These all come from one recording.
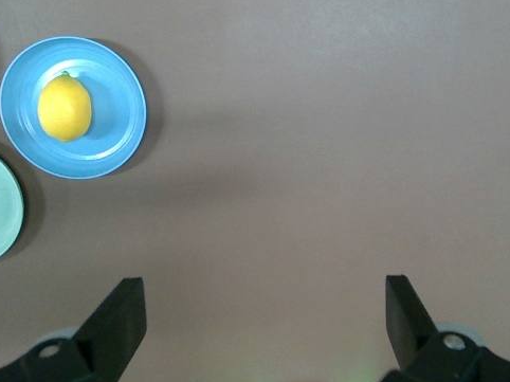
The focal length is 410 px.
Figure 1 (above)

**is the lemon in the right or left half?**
left

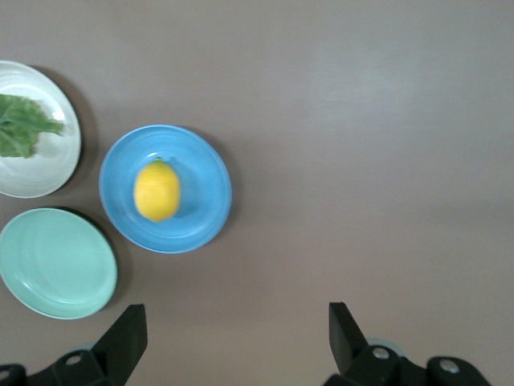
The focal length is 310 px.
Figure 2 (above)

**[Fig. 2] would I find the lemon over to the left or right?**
left

